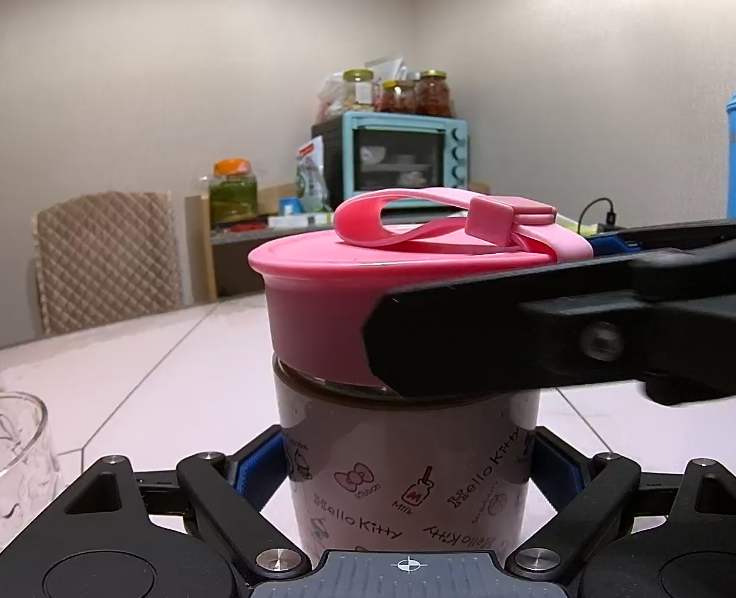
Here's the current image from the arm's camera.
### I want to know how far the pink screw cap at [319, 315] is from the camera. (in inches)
3.5 in.

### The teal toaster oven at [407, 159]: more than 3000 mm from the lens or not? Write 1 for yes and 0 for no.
0

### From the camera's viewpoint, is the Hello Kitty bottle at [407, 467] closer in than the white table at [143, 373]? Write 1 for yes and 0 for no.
1

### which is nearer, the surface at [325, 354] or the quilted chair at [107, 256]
The surface at [325, 354].

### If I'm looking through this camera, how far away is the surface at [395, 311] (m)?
0.073 m.

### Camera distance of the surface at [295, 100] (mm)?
1331 mm.

